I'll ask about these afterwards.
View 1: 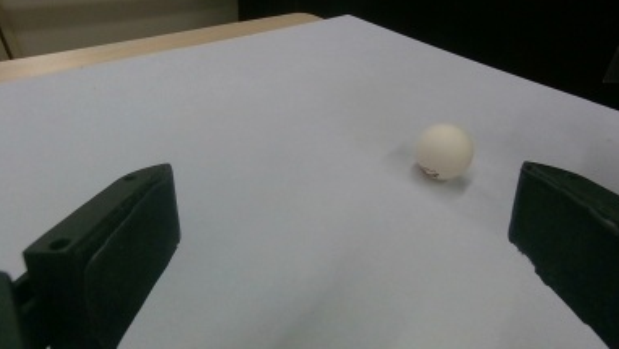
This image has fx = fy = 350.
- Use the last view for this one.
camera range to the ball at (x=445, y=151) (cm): 23.3
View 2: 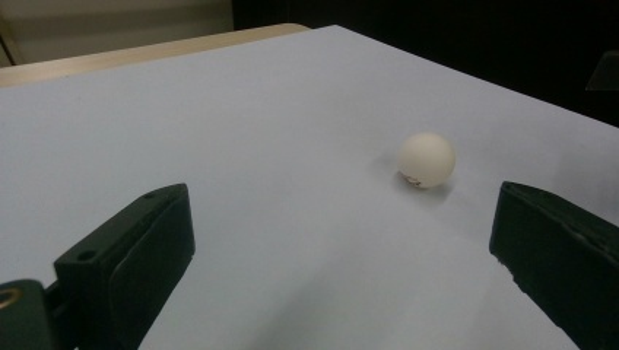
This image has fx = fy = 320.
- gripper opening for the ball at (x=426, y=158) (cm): 3.8
